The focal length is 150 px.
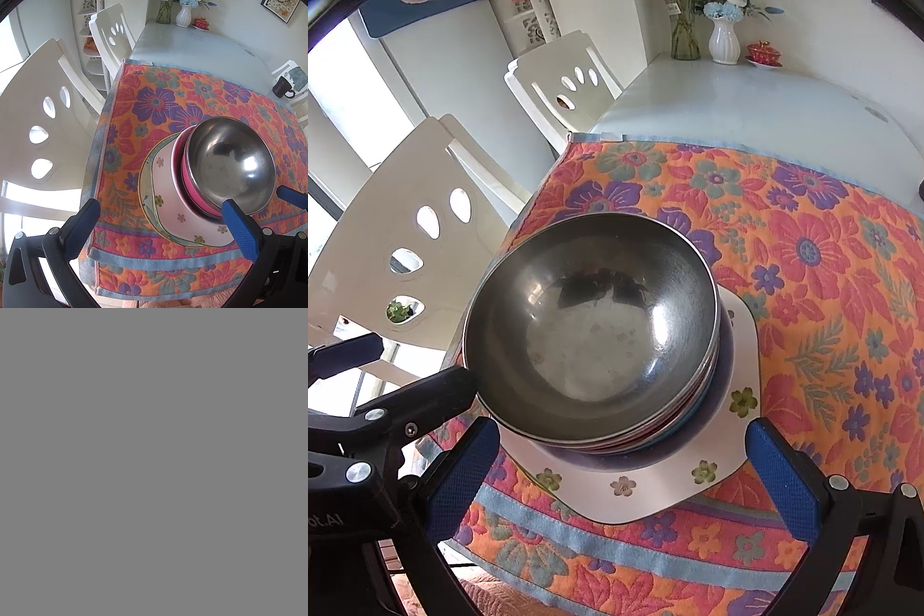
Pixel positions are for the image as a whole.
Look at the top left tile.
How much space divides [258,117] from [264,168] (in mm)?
303

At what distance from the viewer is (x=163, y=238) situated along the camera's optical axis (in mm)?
204

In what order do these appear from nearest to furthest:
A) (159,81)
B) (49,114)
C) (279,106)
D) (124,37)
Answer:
(49,114) → (159,81) → (279,106) → (124,37)

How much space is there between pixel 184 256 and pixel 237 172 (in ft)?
0.513

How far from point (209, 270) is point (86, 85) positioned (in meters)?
0.518

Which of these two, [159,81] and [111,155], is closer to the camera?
[111,155]

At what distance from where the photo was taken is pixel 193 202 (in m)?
0.141

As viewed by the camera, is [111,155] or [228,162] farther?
[111,155]

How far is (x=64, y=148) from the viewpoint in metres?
0.278

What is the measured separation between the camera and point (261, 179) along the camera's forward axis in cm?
14.0

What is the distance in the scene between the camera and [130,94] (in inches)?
12.17

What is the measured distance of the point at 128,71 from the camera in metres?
0.352

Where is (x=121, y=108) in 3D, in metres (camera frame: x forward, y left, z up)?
(0.292, 0.069, 0.097)

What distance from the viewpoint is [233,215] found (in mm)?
84

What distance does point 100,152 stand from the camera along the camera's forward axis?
0.252 m

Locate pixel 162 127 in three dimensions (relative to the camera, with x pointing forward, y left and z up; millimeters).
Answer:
(284, -17, 51)

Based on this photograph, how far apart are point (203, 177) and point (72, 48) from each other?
1.268 metres
